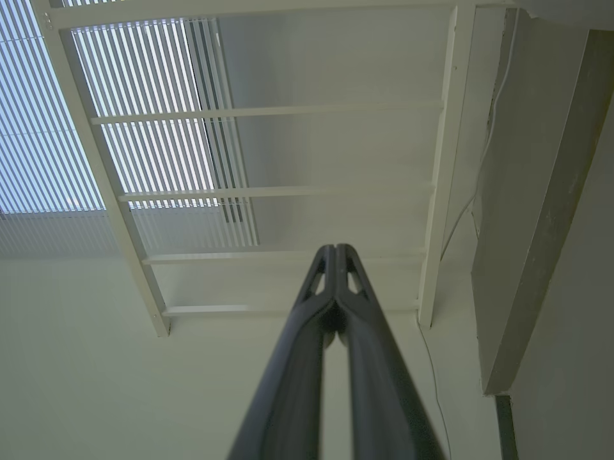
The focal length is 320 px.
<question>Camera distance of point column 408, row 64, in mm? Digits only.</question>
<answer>840</answer>
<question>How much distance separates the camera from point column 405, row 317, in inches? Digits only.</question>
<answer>37.6</answer>
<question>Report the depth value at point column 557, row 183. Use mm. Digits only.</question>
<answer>573</answer>
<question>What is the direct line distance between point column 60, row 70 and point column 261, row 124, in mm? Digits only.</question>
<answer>483</answer>
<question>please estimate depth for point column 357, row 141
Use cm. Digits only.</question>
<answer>95.1</answer>
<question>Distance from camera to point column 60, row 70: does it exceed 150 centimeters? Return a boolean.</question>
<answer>False</answer>
